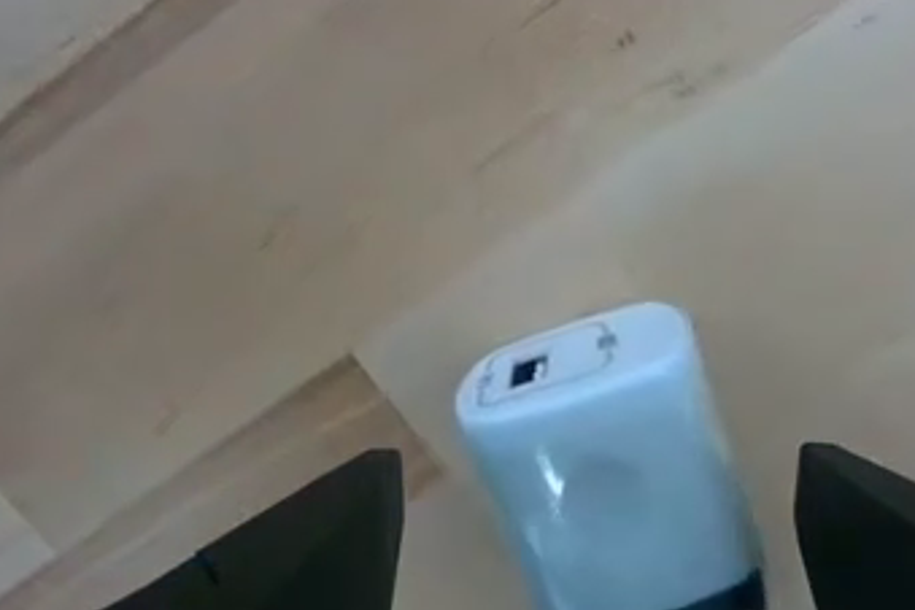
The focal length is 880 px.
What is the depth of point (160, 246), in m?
0.11
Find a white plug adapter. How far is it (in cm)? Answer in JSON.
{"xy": [616, 489], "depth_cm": 9.4}
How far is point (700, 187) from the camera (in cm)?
11.3
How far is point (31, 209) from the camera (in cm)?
11.0
